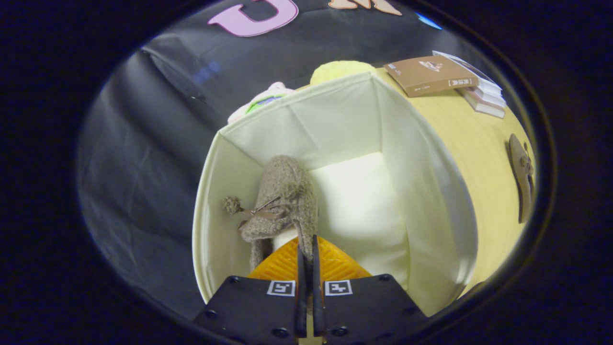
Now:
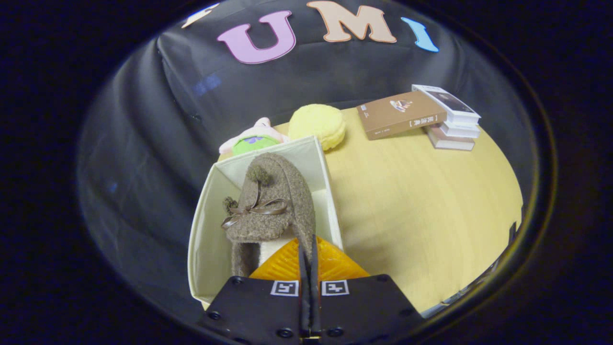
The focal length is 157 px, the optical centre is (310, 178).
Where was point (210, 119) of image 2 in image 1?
[213, 97]
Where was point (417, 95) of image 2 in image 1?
[442, 59]
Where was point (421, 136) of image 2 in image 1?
[459, 98]
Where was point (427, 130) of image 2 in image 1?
[463, 92]
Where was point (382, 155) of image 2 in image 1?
[428, 114]
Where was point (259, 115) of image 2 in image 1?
[271, 81]
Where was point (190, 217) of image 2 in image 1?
hidden
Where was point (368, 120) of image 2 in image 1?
[402, 77]
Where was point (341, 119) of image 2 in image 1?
[375, 72]
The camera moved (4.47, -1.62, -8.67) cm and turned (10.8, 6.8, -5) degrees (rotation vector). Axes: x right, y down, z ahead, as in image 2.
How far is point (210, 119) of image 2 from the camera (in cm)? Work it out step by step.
Same point in image 1: (213, 97)
Lens distortion: too large to triangulate
Depth ≈ 60.1 cm
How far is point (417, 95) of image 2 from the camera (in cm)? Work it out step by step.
Same point in image 1: (442, 59)
Lens distortion: too large to triangulate
Depth ≈ 36.9 cm
